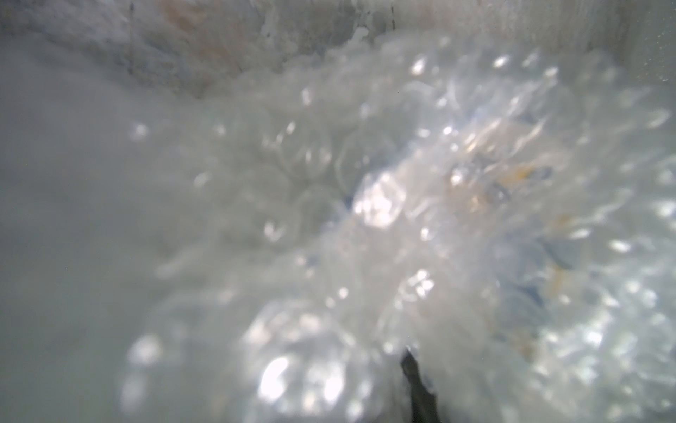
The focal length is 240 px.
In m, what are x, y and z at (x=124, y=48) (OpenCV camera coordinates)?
(-0.061, -0.046, 0.069)

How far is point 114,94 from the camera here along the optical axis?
7.0 centimetres

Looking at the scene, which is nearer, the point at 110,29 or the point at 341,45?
the point at 110,29

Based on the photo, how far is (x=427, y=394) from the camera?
6.7 centimetres

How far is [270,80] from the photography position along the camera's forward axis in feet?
0.287

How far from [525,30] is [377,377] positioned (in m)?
0.182

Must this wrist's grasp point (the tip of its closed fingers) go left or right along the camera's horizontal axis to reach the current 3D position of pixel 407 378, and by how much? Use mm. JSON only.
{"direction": "right", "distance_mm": 23}

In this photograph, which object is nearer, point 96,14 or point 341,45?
point 96,14

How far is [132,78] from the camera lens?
0.071 m

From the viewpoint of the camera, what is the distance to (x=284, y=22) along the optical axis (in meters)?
0.086

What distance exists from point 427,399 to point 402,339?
22 millimetres

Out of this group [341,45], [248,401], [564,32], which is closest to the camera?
[248,401]

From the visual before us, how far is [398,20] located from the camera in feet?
0.341

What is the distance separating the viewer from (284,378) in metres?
0.069

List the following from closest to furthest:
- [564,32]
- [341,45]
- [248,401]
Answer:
[248,401] < [341,45] < [564,32]

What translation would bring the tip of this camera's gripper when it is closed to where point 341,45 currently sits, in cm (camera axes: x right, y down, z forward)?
(0.3, -11.5, 0.1)

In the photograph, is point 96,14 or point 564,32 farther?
point 564,32

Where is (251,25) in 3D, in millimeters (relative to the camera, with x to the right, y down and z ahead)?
(-28, -61, 81)

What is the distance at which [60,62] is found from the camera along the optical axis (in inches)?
2.53

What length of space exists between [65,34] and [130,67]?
1.4 centimetres

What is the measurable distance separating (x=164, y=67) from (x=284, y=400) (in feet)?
0.331

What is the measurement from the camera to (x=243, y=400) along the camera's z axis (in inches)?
2.58

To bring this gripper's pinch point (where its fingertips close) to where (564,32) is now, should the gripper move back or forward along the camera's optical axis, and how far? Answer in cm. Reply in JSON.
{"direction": "forward", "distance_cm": 5.2}

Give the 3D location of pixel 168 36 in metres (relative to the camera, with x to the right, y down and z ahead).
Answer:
(-0.051, -0.051, 0.073)

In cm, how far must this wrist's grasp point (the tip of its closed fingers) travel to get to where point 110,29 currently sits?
12.2
